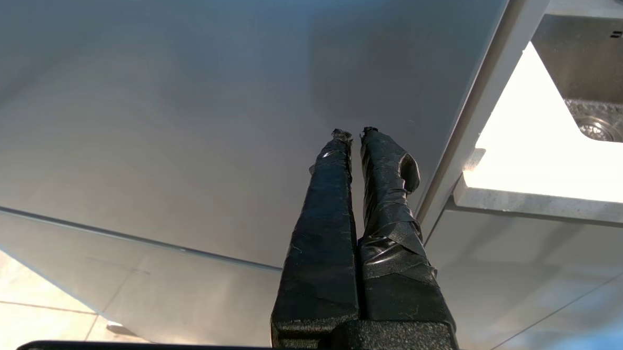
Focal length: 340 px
Out of the point at (149, 9) and the point at (126, 253), the one further from the camera is the point at (126, 253).
The point at (305, 12) sits 15.5 centimeters from the camera.
The camera is separated from the point at (302, 91) by 19.1 centimeters.
The z-distance from the camera to the point at (138, 139) is 25.6 centimeters.
Of the point at (107, 294) and the point at (0, 181), the one farther from the camera is the point at (107, 294).
